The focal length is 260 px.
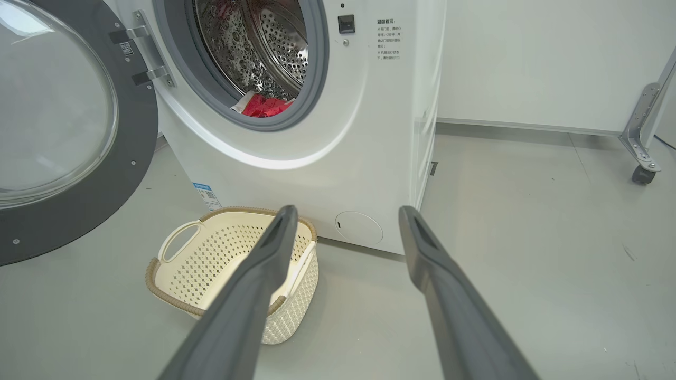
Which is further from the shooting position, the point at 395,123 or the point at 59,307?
the point at 59,307

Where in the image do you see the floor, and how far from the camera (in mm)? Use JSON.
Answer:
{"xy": [528, 238], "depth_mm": 613}

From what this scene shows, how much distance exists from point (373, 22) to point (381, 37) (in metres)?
0.019

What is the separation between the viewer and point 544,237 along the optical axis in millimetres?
607

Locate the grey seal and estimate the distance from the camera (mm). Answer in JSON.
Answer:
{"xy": [317, 79], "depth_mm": 399}

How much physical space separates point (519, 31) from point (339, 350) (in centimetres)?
93.8

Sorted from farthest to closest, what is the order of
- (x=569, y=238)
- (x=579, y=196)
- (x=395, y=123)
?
(x=579, y=196)
(x=569, y=238)
(x=395, y=123)

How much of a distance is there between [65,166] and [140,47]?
245 millimetres

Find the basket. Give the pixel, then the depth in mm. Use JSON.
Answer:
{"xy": [296, 311], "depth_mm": 449}

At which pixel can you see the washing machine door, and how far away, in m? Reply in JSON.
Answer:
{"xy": [131, 174], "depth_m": 0.473}

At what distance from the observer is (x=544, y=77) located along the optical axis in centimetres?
75.4

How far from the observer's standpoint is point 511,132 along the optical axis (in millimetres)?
991

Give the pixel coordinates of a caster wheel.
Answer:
(642, 174)

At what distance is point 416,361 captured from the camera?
43.8 centimetres

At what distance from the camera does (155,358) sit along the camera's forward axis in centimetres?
48.5

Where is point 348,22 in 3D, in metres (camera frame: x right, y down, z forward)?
(0.012, -0.246, 0.336)

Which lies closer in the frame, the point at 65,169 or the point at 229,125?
the point at 65,169

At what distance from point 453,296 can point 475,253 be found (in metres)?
0.598

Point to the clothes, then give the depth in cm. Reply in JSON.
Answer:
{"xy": [264, 105], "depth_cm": 52.6}

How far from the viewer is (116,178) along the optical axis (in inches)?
17.76

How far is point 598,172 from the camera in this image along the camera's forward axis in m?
0.764

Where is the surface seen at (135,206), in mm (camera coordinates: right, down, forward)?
(-732, -15, 918)

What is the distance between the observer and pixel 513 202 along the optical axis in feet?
2.331
